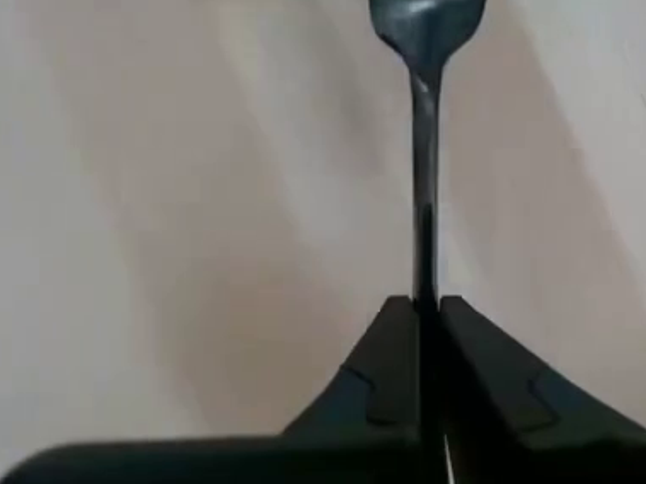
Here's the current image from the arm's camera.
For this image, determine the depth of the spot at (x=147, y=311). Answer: Close to 15.3 cm.
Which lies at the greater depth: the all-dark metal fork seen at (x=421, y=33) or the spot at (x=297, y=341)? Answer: That's the spot at (x=297, y=341).
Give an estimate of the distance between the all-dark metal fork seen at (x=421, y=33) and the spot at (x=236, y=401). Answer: roughly 10.5 cm
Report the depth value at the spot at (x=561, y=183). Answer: The spot at (x=561, y=183) sits about 16.5 cm away.
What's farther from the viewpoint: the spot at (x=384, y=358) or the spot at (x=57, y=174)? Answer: The spot at (x=57, y=174) is deeper.
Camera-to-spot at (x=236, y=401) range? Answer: Somewhere near 15.3 cm.
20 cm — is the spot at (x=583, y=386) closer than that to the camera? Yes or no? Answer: yes
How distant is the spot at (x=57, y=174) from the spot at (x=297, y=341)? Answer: Estimated: 7.8 cm.
